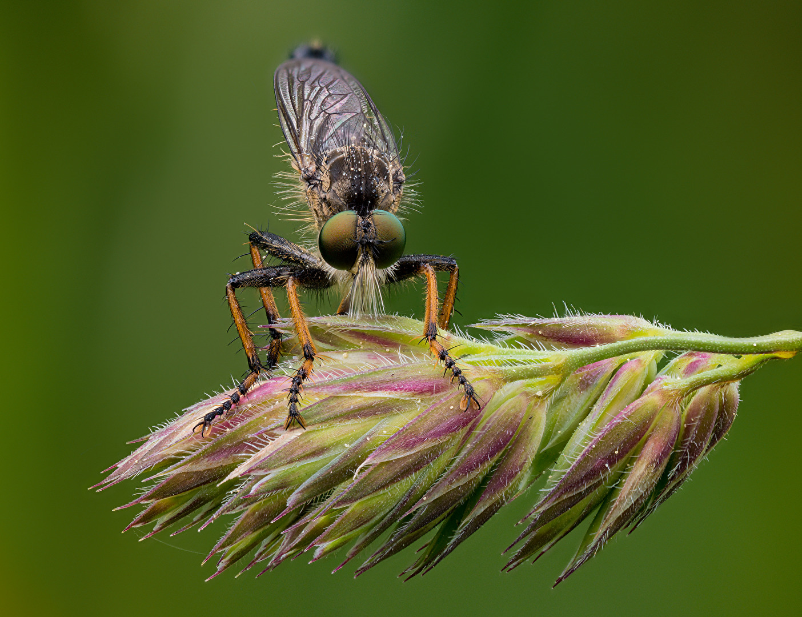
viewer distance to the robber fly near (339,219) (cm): 2.5
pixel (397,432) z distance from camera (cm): 1.9
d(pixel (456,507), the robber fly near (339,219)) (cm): 0.9
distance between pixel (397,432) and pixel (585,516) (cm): 0.4
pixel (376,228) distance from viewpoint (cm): 2.5
